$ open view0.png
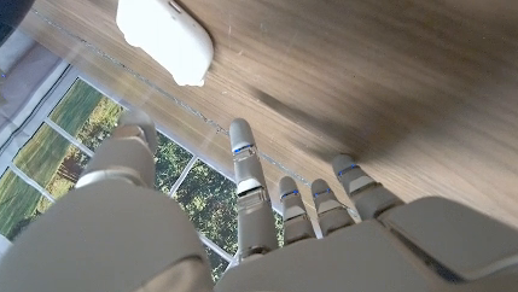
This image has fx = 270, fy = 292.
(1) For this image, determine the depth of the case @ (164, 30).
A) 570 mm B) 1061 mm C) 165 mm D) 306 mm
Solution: C) 165 mm
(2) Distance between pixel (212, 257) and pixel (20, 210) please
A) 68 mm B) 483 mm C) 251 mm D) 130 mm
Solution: B) 483 mm
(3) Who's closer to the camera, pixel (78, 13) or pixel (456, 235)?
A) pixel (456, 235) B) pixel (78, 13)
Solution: A) pixel (456, 235)
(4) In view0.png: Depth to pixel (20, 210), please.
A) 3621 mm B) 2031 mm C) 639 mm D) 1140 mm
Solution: C) 639 mm
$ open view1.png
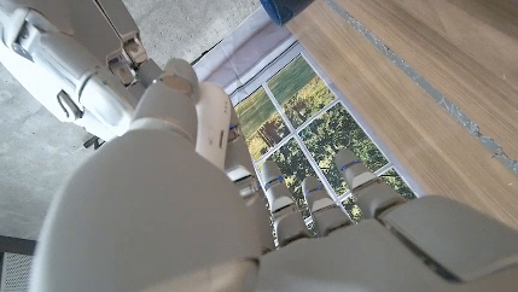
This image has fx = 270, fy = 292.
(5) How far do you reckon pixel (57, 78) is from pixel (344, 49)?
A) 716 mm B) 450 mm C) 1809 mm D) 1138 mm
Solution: B) 450 mm
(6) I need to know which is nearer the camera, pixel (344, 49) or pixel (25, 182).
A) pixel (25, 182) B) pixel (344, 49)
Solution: B) pixel (344, 49)
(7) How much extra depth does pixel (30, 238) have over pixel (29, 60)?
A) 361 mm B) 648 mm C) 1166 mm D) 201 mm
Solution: C) 1166 mm
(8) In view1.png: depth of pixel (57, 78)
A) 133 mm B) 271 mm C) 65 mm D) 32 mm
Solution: A) 133 mm
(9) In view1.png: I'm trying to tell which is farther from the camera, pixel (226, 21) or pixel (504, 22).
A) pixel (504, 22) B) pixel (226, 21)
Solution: B) pixel (226, 21)
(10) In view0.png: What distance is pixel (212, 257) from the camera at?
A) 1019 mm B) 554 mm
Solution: B) 554 mm
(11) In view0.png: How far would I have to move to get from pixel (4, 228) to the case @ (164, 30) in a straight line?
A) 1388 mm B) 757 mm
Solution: B) 757 mm
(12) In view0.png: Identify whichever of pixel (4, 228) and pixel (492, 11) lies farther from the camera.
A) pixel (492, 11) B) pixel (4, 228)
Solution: B) pixel (4, 228)
